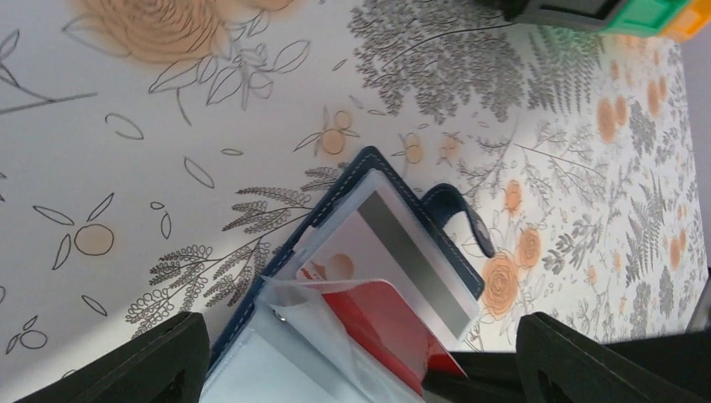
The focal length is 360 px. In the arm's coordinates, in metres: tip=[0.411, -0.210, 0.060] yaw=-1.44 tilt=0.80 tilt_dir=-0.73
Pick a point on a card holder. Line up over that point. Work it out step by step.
Card holder: at (443, 201)
Spot straight below the gripper: (310, 310)
Offset right in the picture ≈ 0.090 m
Offset up in the picture ≈ 0.038 m
Picture right, in the arm's axes = (cos(yaw), sin(yaw)) = (cos(-1.44), sin(-1.44)) = (0.130, -0.991)
Picture up, in the arm's axes = (-sin(yaw), cos(yaw)) = (0.991, 0.130)
Move = offset right × picture right + offset up × picture up = 0.090 × (0.130, -0.991) + 0.038 × (0.991, 0.130) = (0.049, -0.084) m
New position = tip + move = (0.411, -0.210) + (0.049, -0.084) = (0.460, -0.294) m
Distance to move = √(0.049² + (-0.084)²) = 0.097 m
Already lined up (within 0.02 m)? 0.097 ≥ 0.02, so no
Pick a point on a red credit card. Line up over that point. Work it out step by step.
Red credit card: at (386, 327)
Spot straight below the gripper: (310, 310)
Offset right in the picture ≈ 0.020 m
Offset up in the picture ≈ -0.006 m
Picture right, in the arm's axes = (cos(yaw), sin(yaw)) = (cos(-1.44), sin(-1.44)) = (0.130, -0.991)
Picture up, in the arm's axes = (-sin(yaw), cos(yaw)) = (0.991, 0.130)
Move = offset right × picture right + offset up × picture up = 0.020 × (0.130, -0.991) + (-0.006) × (0.991, 0.130) = (-0.003, -0.021) m
New position = tip + move = (0.411, -0.210) + (-0.003, -0.021) = (0.408, -0.231) m
Distance to move = √((-0.003)² + (-0.021)²) = 0.021 m
Already lined up (within 0.02 m)? 0.021 ≥ 0.02, so no
